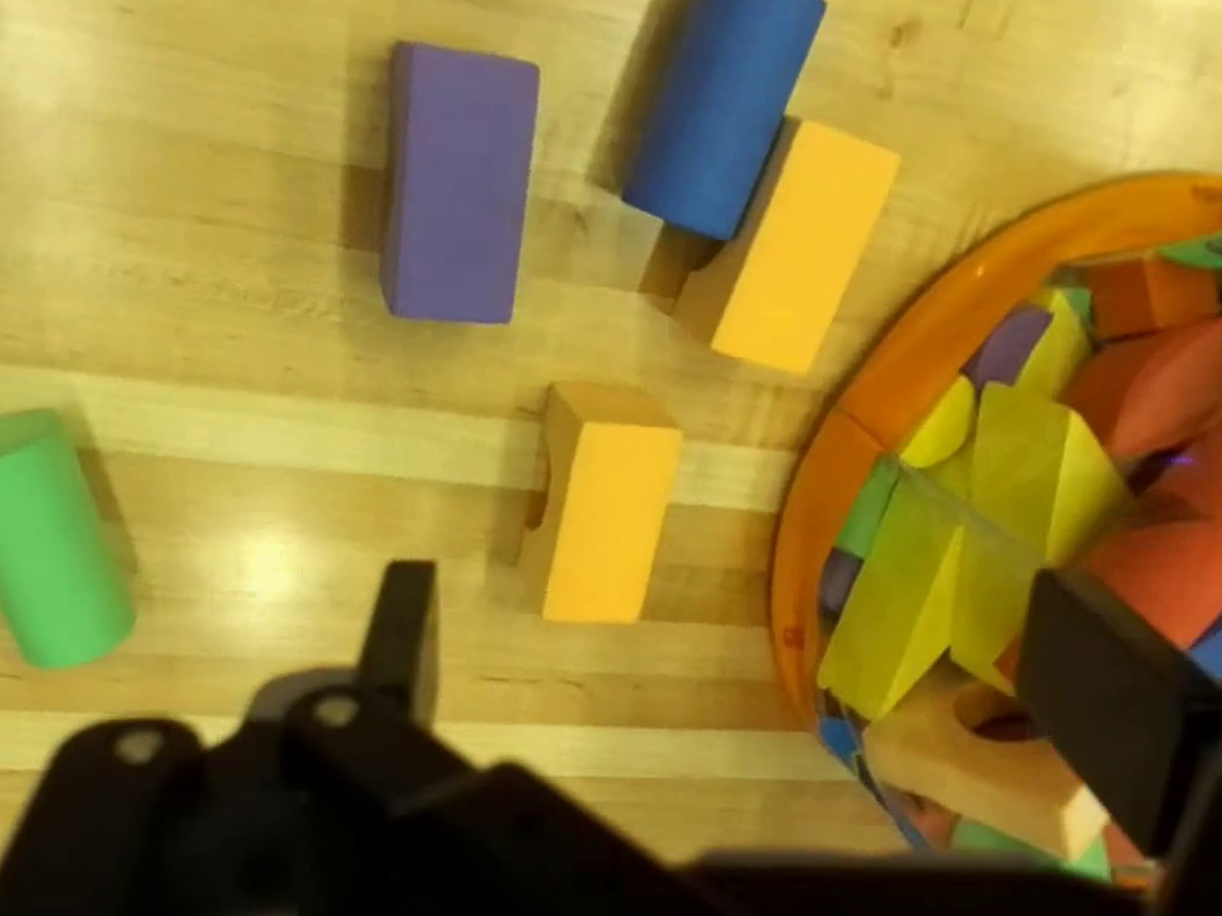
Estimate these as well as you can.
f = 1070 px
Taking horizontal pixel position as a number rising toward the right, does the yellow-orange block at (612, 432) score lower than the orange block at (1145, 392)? yes
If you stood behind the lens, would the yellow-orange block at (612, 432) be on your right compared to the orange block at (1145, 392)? no
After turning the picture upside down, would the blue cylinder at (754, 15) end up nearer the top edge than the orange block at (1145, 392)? no
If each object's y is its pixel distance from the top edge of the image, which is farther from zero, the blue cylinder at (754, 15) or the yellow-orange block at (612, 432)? the yellow-orange block
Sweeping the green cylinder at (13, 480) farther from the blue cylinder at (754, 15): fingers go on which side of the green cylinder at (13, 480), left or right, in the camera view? right
